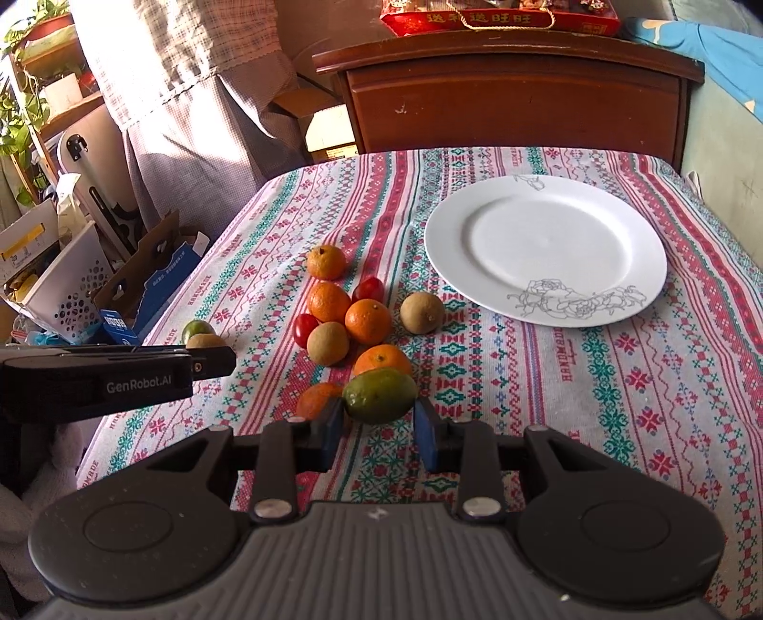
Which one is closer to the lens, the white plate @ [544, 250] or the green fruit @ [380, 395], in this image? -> The green fruit
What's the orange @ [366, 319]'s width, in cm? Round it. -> Around 3 cm
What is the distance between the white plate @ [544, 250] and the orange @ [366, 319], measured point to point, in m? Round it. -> Around 0.15 m
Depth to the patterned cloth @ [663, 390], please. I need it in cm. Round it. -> Around 16 cm
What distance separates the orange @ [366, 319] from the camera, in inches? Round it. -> Around 9 in
